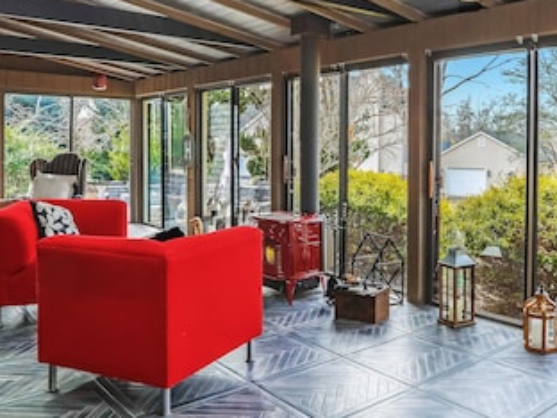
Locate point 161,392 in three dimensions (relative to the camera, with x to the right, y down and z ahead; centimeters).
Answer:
(-61, 99, 347)

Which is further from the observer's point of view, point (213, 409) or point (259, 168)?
point (259, 168)

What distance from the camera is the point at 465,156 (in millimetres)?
4935

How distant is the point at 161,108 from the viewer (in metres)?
10.3

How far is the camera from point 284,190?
23.2ft

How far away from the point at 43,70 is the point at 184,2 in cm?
518

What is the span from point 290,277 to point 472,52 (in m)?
2.57

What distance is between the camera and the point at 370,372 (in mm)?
3718

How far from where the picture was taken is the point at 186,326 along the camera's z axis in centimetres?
329

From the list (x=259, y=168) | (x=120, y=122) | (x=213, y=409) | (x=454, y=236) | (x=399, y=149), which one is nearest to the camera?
(x=213, y=409)

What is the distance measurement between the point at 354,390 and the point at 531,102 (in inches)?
100

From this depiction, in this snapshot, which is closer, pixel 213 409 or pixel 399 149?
pixel 213 409

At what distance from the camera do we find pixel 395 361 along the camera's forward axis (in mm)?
3874

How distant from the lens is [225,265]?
3.55 m

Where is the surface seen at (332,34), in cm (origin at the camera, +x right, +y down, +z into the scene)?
(59, -187, 616)

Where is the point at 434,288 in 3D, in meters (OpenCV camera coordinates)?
(1.42, 0.72, 5.24)

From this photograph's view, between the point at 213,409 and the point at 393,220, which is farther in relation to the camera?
the point at 393,220

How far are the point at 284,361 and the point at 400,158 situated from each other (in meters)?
2.45

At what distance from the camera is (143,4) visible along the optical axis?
19.6ft

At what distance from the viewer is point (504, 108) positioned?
4.56 m

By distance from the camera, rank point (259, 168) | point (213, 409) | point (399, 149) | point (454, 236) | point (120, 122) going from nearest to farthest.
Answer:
point (213, 409)
point (454, 236)
point (399, 149)
point (259, 168)
point (120, 122)

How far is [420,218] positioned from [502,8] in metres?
1.96

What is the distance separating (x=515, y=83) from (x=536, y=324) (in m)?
1.89
